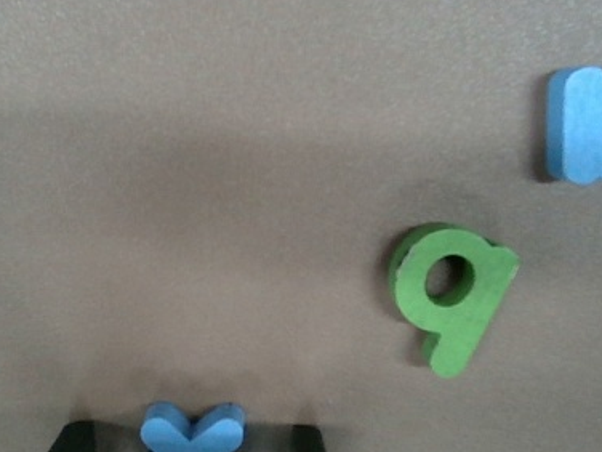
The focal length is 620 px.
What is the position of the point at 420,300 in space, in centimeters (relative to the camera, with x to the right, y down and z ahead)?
(2.6, 1.6, 13.9)

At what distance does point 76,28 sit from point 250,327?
76 millimetres

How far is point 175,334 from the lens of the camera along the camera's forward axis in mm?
143

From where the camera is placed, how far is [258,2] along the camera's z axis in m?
0.129

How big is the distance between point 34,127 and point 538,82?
10.8 centimetres

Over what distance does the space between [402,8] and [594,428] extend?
0.110 m

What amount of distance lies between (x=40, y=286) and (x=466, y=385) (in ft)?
0.339

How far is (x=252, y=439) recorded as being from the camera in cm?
15.1

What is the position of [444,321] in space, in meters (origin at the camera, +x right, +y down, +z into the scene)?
(0.031, 0.021, 0.140)

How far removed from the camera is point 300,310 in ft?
0.474

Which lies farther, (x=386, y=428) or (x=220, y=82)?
(x=386, y=428)

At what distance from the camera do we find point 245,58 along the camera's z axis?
0.430 ft

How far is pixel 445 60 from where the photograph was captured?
13.5cm

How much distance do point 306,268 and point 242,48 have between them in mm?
50

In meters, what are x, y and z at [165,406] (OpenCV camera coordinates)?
(-0.032, 0.043, 0.145)

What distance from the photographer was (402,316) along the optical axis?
0.483ft

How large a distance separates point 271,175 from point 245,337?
0.038m

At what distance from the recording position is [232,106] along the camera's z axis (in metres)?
0.133

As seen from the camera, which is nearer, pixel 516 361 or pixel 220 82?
pixel 220 82

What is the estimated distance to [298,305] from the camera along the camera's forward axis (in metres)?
0.144
